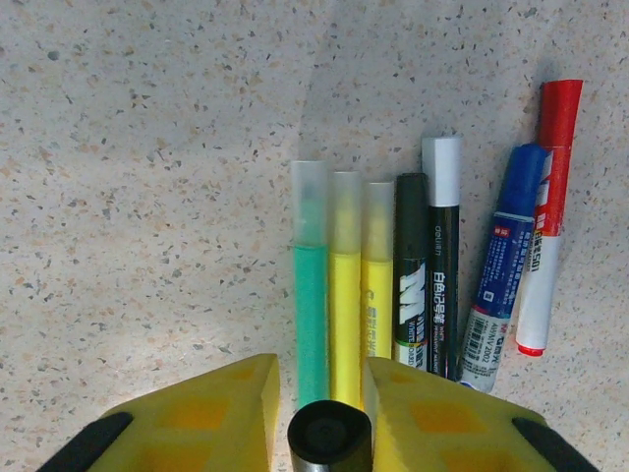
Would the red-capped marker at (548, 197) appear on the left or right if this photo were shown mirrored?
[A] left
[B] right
[A] left
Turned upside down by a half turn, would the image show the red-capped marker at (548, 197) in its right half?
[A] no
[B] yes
[A] no
